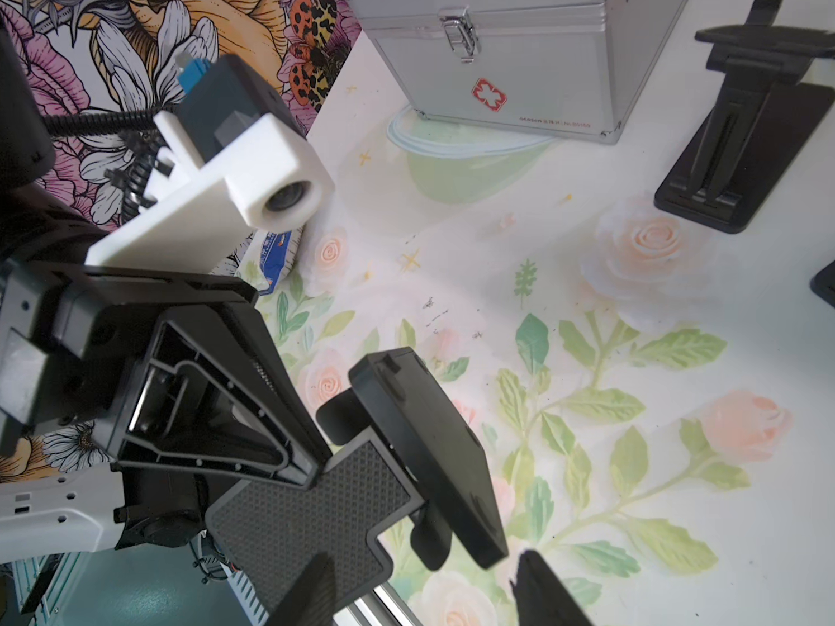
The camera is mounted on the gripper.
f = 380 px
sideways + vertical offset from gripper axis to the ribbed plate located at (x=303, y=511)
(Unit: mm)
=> left: 50 millimeters / down: 34 millimeters
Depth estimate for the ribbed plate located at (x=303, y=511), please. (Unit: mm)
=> around 152 millimeters
